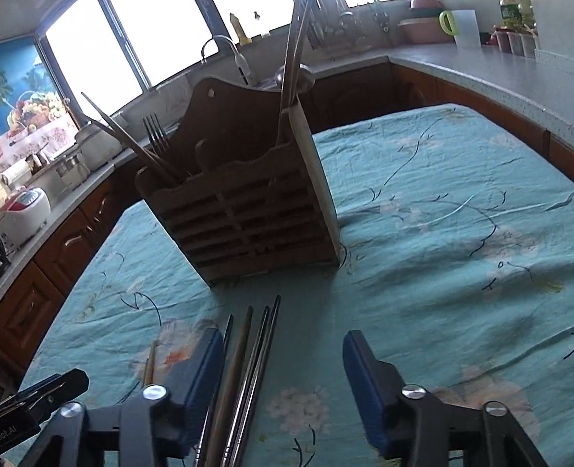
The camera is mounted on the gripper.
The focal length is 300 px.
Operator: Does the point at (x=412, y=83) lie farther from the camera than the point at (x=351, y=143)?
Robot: Yep
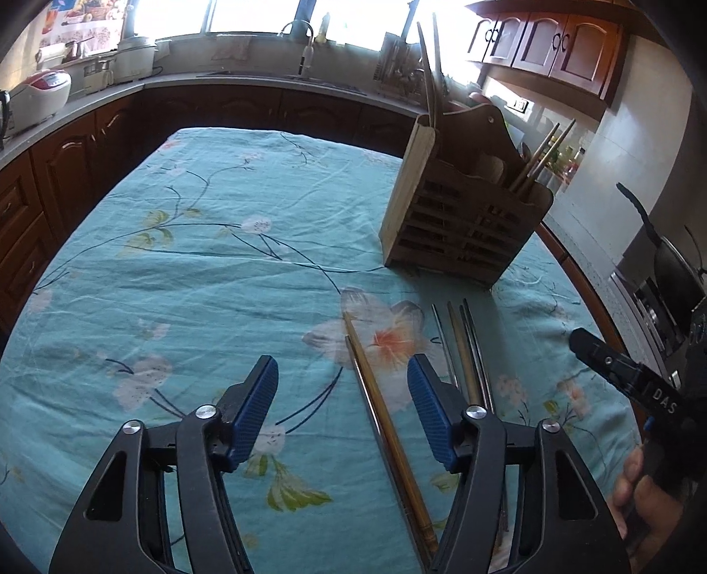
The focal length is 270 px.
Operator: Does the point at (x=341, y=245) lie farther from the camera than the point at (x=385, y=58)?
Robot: Nope
